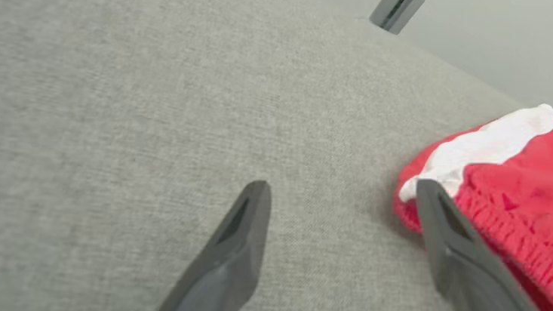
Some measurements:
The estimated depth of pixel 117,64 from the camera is 7 in.
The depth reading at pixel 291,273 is 5 in.
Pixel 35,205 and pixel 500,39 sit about 30 in from each other.
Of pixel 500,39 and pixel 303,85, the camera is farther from pixel 500,39.
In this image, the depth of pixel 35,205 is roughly 5 in.
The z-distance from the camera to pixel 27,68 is 6 in.
